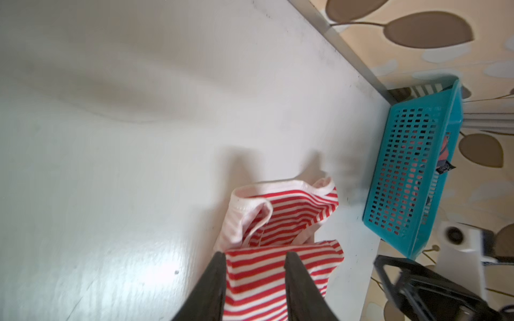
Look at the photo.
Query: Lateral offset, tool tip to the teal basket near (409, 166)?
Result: right: 31.6 cm
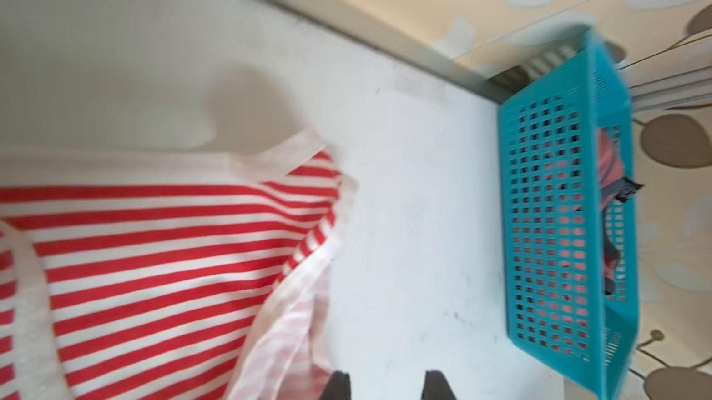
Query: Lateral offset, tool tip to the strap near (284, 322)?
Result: left: 5.8 cm
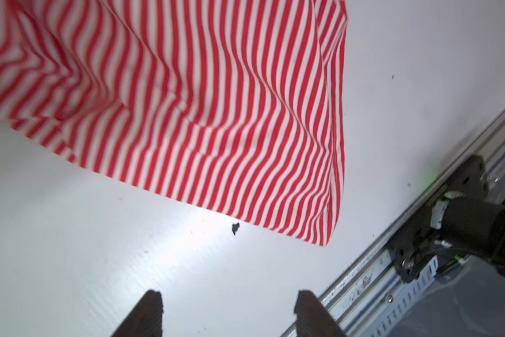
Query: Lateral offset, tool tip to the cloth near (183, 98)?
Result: left: 3.6 cm
